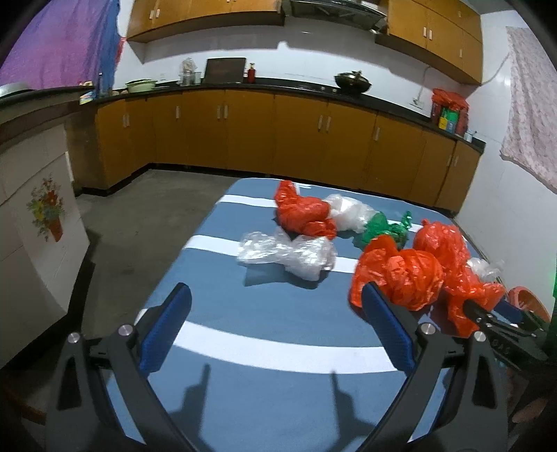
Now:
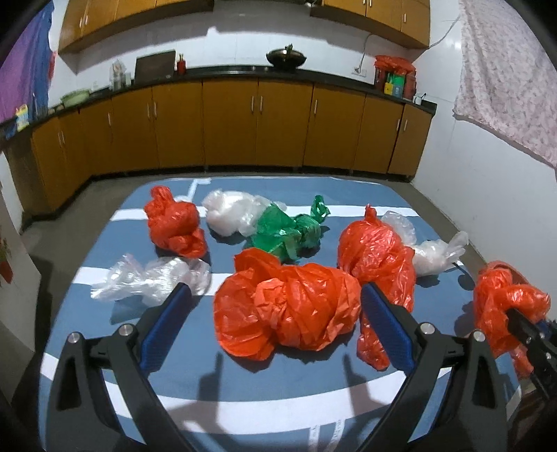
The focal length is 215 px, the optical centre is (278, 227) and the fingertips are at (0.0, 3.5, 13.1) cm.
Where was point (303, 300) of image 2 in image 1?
[419, 268]
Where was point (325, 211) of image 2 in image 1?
[409, 224]
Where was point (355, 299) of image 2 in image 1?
[441, 276]
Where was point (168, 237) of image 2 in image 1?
[309, 221]
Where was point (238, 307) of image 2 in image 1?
[372, 274]
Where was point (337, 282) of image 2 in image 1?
[434, 262]
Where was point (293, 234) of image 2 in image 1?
[393, 236]
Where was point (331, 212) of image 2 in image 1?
[411, 227]
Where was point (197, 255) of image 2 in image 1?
[330, 239]
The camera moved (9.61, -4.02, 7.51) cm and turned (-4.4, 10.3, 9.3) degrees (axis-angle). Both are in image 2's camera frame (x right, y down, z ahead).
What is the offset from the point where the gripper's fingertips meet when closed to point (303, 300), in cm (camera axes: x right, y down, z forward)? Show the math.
In image 1: (419, 268)
Lens distortion: large, but it mostly cancels out here
Corrected for the turn = (419, 268) rotated by (4.4, -10.3, -9.3) degrees = (371, 230)
Parallax in y = 230 − 300 = -70 px
Pixels from centre = 230 − 227 = 3 px
Depth = (focal length × move down − pixels from centre × move ahead) / parallax = (215 × (-4.02) − 3 × 7.51) / (-70) = (-864.3 − 22.53) / (-70) = -886.83 / (-70) = 12.7 cm
Right of the camera ≈ 1.5 cm
Down from the camera ≈ 4.5 cm
Offset = (right, down, depth) − fingertips = (1.5, 4.5, 12.7) − (0.0, 3.5, 13.1) = (1.5, 1.0, -0.4) cm
Between the fingers? yes
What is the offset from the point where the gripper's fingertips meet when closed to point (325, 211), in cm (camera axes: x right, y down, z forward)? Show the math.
In image 1: (409, 224)
Lens distortion: too large to triangulate
Depth by eye ≈ 26.3 cm
Right of the camera ≈ 5.9 cm
Down from the camera ≈ -2.0 cm
Offset = (right, down, depth) − fingertips = (5.9, -2.0, 26.3) − (0.0, 3.5, 13.1) = (5.9, -5.5, 13.2) cm
Between the fingers? no
